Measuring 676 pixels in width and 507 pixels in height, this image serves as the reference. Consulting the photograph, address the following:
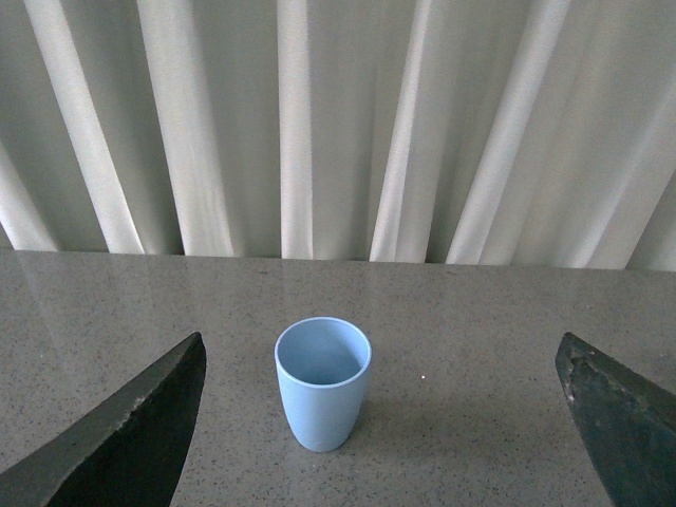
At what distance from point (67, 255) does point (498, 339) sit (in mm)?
645

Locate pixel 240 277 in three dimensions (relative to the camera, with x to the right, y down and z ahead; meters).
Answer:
(-0.141, 0.025, 0.612)

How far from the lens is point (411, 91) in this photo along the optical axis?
49.3 centimetres

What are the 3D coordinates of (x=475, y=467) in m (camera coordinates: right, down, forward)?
(0.122, 0.184, 0.371)

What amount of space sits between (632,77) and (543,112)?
0.365 feet

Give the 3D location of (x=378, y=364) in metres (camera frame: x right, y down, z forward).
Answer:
(0.046, 0.118, 0.472)

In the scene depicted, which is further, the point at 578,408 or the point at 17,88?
the point at 17,88

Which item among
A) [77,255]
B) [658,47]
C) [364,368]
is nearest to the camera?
[364,368]

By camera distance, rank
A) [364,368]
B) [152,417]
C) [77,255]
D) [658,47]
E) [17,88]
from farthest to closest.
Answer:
1. [77,255]
2. [17,88]
3. [658,47]
4. [364,368]
5. [152,417]

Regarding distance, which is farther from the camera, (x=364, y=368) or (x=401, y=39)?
(x=401, y=39)

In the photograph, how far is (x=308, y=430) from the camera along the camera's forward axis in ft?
1.155

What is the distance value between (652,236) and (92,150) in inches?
32.19

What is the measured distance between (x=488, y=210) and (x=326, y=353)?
0.332 m

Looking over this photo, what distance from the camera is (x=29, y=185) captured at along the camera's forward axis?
0.606m

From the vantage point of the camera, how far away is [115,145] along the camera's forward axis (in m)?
0.549

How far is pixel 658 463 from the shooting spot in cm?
7.2

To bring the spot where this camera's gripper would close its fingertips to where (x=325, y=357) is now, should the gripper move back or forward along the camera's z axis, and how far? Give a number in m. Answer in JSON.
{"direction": "forward", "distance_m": 0.292}

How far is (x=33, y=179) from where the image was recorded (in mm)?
608

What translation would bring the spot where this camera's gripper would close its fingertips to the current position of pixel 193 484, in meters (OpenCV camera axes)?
(-0.130, 0.168, 0.251)

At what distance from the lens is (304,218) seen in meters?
0.612

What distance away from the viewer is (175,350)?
0.295 ft

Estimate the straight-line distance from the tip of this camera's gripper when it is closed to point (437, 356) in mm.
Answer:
408

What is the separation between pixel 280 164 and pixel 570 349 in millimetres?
513

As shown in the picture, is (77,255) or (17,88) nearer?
(17,88)

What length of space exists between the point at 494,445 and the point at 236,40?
20.68 inches

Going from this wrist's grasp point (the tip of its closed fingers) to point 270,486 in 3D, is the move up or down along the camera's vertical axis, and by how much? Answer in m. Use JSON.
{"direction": "down", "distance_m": 0.170}

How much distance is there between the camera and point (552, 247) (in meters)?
0.666
